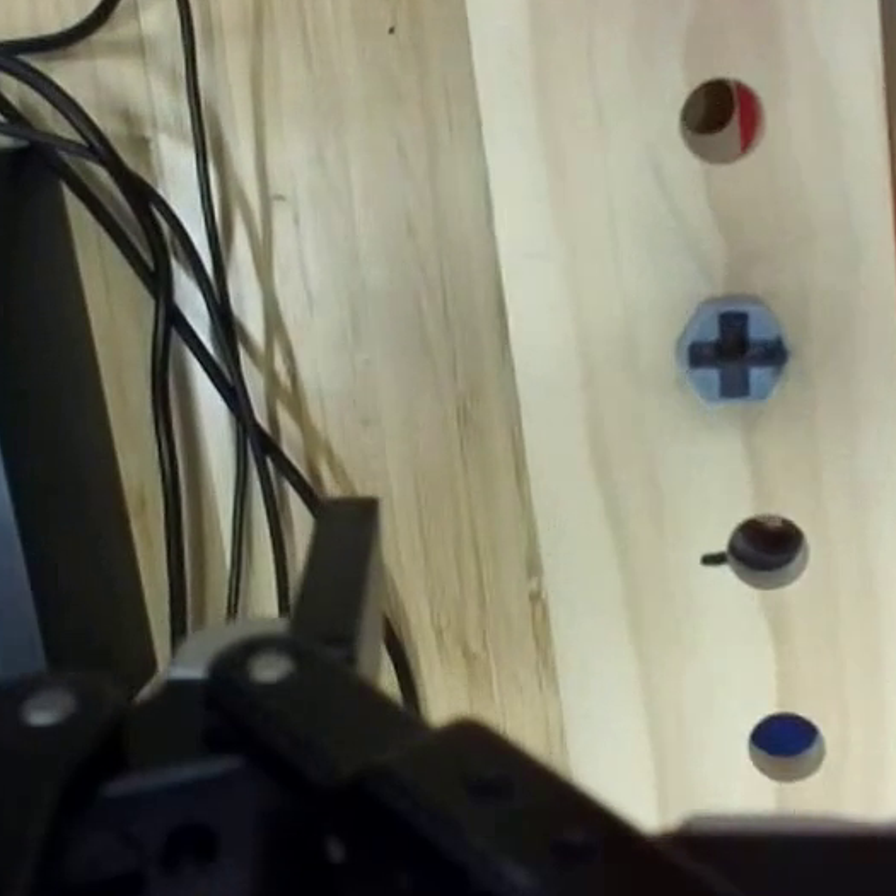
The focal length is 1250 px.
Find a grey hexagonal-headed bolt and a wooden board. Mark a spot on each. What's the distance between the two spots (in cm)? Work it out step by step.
Grey hexagonal-headed bolt: at (734, 354), depth ≈ 22.1 cm
Wooden board: at (620, 16), depth ≈ 21.4 cm
Difference across the image ≈ 6.1 cm
Depth difference = 22.1 − 21.4 = 0.7 cm
Total distance = √(difference across the image² + depth difference²) = √(6.1² + 0.7²) = 6.1 cm
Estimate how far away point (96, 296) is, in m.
0.371
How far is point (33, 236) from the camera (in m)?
0.344
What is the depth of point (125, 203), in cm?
35.4
